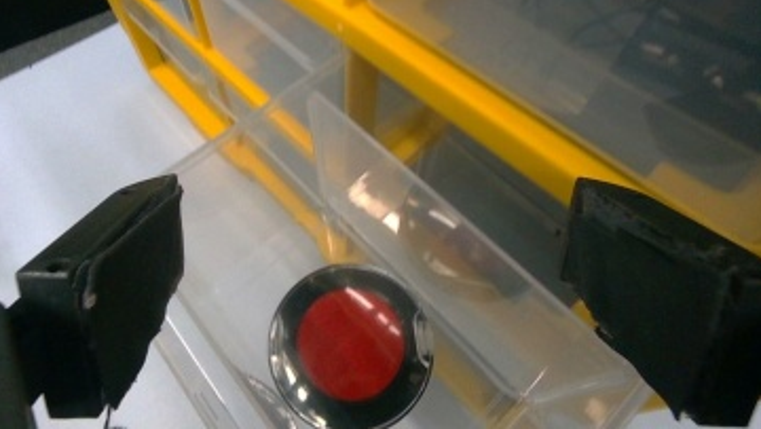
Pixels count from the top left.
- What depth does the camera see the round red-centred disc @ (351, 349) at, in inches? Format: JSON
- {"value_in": 6.5}
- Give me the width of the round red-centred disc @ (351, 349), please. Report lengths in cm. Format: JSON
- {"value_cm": 3.9}
